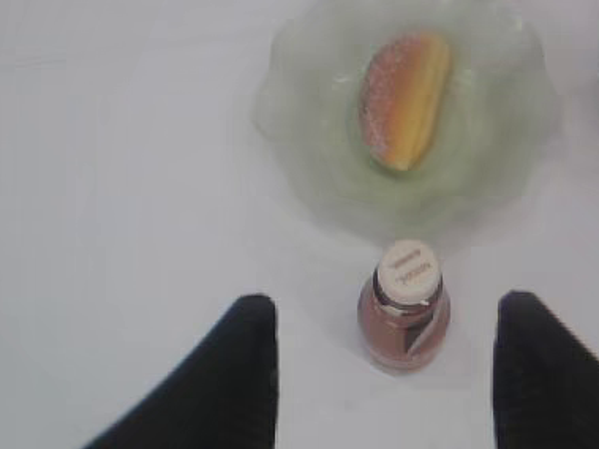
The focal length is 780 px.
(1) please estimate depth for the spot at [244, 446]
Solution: 4.0 inches
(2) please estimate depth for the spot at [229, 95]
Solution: 24.6 inches
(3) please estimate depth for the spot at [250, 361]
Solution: 4.0 inches
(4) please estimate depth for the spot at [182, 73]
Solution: 25.0 inches
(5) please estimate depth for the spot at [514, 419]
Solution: 4.2 inches
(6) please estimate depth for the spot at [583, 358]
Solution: 3.8 inches
